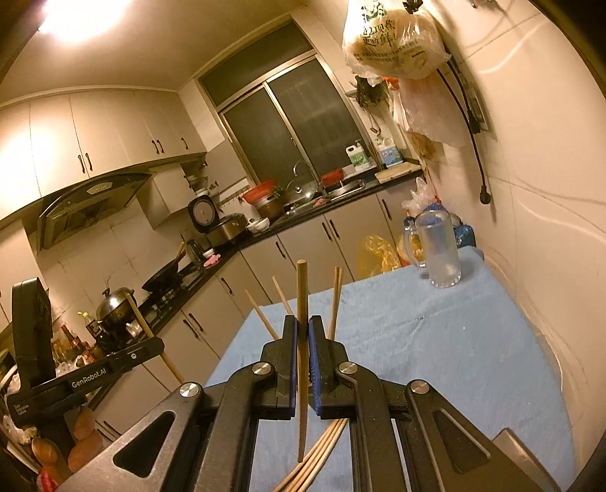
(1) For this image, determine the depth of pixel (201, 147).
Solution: Roughly 191.9cm.
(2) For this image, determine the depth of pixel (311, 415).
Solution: Roughly 32.2cm.
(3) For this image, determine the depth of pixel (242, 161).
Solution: Roughly 199.3cm.
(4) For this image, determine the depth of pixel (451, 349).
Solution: Roughly 29.9cm.
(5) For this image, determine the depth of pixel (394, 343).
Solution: Roughly 38.2cm.
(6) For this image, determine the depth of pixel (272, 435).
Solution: Roughly 30.9cm.
